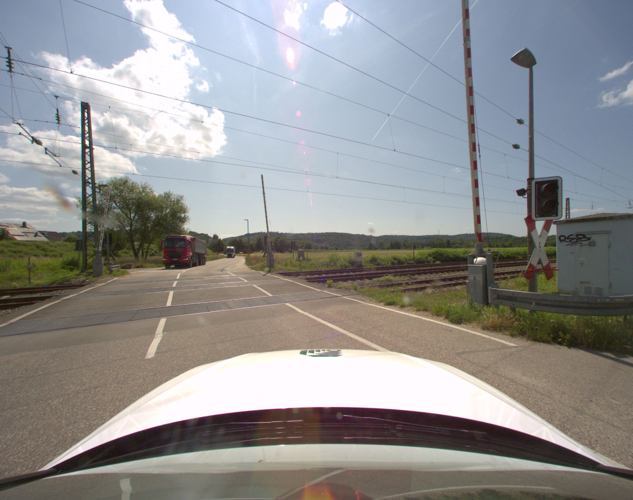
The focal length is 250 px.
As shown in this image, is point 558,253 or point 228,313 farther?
point 558,253

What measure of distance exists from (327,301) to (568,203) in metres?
61.8

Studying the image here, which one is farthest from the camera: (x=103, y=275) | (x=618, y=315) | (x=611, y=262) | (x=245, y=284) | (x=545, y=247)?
(x=103, y=275)

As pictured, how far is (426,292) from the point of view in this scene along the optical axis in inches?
384

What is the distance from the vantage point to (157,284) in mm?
13074

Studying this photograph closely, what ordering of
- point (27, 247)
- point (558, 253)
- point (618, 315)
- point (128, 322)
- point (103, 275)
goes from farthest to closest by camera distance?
point (27, 247) → point (103, 275) → point (558, 253) → point (128, 322) → point (618, 315)

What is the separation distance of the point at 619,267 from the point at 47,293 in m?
21.3

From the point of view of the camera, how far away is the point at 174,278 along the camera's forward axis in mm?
16290

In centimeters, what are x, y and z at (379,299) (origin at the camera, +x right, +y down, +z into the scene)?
(193, 152, 790)

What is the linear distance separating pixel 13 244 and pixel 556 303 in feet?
194

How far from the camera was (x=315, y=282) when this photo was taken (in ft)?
41.4

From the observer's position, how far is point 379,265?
26.5 m

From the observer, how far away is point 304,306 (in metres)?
7.46

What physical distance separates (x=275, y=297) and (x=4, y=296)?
1229cm

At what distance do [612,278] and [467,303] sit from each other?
5.22 meters

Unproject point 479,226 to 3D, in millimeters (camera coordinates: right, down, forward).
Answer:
(3697, -515, 5798)

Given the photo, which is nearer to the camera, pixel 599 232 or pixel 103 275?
pixel 599 232

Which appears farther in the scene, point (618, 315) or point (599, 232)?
point (599, 232)

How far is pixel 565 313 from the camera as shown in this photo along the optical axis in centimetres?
440

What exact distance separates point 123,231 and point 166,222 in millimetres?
6611

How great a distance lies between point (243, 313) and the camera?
6.76 m

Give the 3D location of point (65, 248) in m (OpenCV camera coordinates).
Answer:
(-45.44, -0.29, 46.12)

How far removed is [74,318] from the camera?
650 cm
